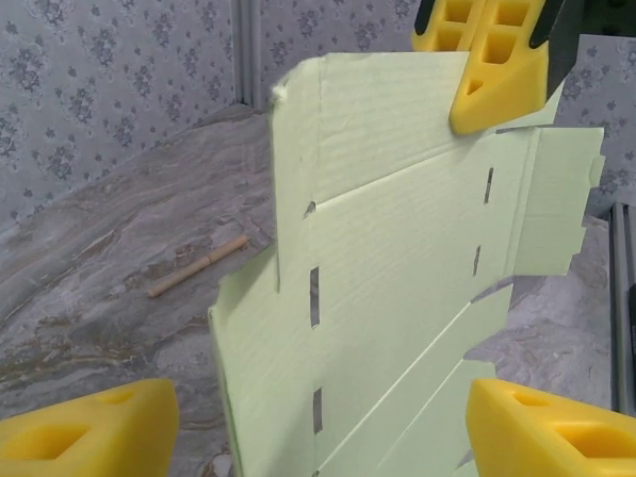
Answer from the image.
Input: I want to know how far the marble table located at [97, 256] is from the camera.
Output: 504 mm.
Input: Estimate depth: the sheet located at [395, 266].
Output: 157 mm.
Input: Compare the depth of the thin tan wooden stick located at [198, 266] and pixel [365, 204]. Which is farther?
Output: The thin tan wooden stick located at [198, 266].
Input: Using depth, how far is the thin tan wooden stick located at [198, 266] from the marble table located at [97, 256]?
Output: 126 mm.
